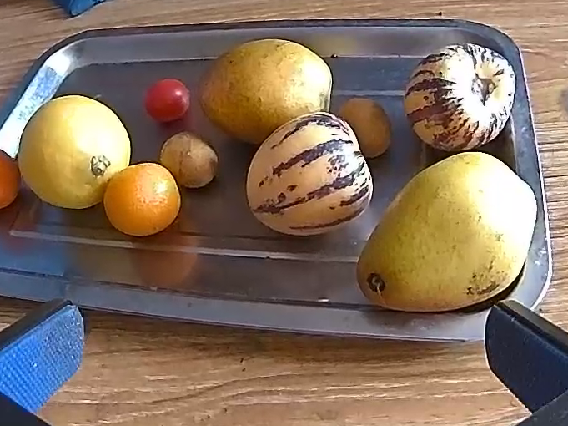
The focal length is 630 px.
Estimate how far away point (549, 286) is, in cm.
22.6
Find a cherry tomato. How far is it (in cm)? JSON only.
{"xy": [168, 98], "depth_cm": 34.1}
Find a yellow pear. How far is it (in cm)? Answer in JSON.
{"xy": [450, 241], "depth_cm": 20.7}
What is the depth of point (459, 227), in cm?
20.8
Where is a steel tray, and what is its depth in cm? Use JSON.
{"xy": [214, 267], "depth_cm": 27.5}
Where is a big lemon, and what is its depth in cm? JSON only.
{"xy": [75, 143], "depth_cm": 27.9}
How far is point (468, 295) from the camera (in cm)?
21.5
